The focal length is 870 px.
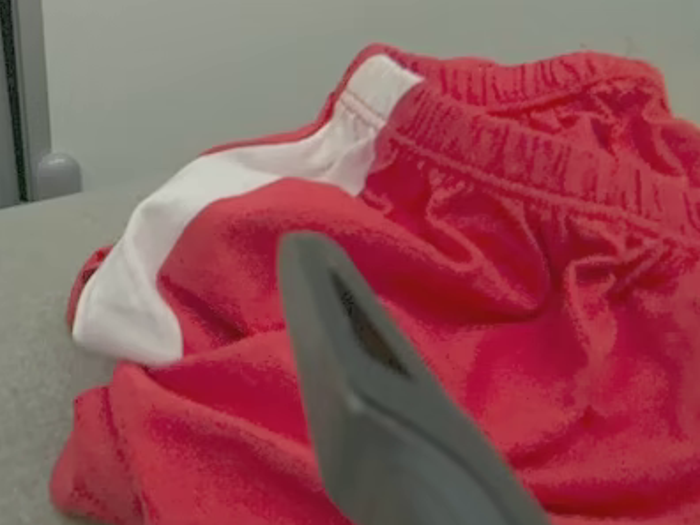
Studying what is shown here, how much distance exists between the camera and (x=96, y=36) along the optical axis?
0.64 m

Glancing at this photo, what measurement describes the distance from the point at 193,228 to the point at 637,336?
0.10 meters

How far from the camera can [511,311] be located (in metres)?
0.22

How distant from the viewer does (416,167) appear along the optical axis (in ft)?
0.77

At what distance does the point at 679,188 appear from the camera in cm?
23.8

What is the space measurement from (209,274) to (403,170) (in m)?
0.06

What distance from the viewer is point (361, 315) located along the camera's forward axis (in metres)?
0.10

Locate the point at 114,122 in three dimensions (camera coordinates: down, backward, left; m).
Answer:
(-0.115, -0.690, 0.192)

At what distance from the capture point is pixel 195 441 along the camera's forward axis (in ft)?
0.65

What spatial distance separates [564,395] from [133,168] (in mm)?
575

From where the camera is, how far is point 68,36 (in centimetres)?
62.7

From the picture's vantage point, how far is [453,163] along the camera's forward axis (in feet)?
0.75

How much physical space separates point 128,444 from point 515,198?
0.362 feet

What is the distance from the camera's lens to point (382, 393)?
84mm

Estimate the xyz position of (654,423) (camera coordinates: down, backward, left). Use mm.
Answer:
(33, -202, -62)

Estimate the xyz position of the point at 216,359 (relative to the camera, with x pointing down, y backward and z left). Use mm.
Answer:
(24, -210, 32)
